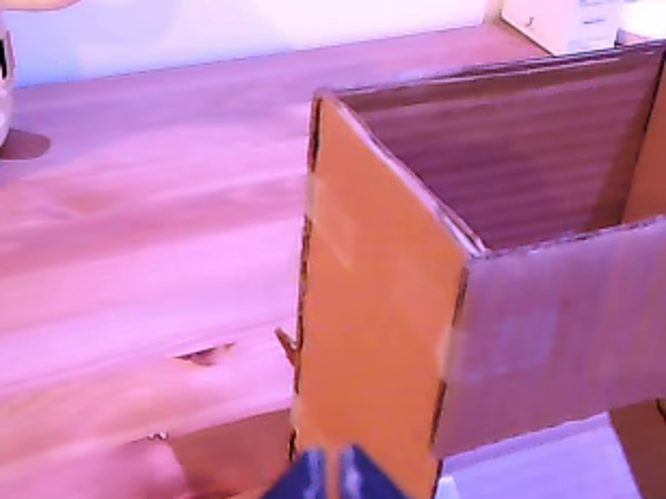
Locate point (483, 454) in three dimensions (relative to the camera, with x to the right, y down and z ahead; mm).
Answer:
(64, 88, 422)

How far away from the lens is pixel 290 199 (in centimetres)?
59.4

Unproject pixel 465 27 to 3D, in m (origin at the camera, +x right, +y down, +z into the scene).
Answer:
(0.113, -0.190, 0.839)

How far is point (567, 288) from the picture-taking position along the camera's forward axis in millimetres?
270

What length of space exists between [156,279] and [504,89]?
0.776ft

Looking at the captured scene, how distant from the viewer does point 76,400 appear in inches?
17.46

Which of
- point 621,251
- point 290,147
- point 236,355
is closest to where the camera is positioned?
point 621,251

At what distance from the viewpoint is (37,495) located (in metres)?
0.398

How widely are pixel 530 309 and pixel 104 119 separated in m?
0.464

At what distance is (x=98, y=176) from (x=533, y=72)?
332 mm

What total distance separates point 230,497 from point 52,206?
25.2 centimetres

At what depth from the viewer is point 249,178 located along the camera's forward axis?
0.614 metres

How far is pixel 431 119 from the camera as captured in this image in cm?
35.5

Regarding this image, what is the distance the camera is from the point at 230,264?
0.534 meters

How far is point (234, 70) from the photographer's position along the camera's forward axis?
2.450 ft

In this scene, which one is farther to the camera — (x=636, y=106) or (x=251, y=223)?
(x=251, y=223)

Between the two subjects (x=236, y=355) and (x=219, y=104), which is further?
(x=219, y=104)

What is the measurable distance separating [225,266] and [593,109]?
22.7cm

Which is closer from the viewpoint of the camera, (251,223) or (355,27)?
(251,223)

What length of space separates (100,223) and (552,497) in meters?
0.301

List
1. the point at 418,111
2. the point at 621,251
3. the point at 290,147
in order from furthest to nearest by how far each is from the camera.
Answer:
the point at 290,147 → the point at 418,111 → the point at 621,251

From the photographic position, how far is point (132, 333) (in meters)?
0.484

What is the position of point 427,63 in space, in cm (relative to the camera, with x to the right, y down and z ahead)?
(7.3, -14.6, 77.0)
